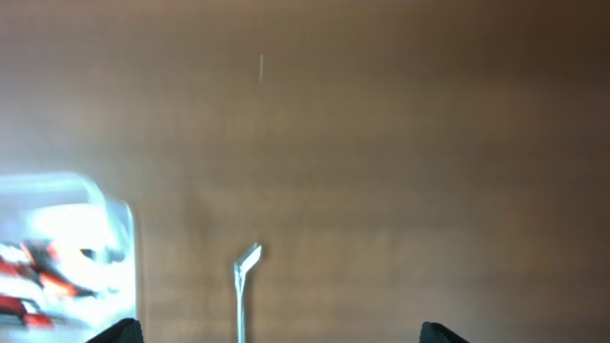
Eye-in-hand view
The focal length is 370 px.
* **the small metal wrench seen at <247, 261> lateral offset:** left: 3.5 centimetres
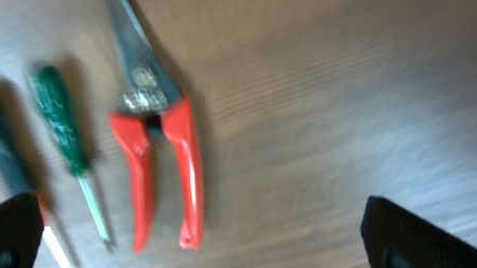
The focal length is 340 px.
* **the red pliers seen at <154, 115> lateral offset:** left: 2.9 centimetres
